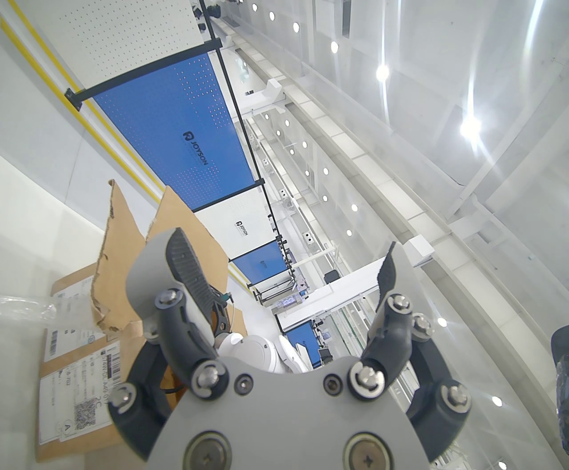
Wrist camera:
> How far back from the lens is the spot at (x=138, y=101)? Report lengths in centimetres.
166.7 centimetres
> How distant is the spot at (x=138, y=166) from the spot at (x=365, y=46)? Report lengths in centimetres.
843.9 centimetres
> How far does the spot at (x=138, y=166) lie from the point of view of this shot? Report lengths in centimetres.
206.1 centimetres
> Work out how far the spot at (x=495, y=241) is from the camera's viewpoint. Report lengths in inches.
245.2 inches
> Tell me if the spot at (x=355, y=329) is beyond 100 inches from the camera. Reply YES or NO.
YES
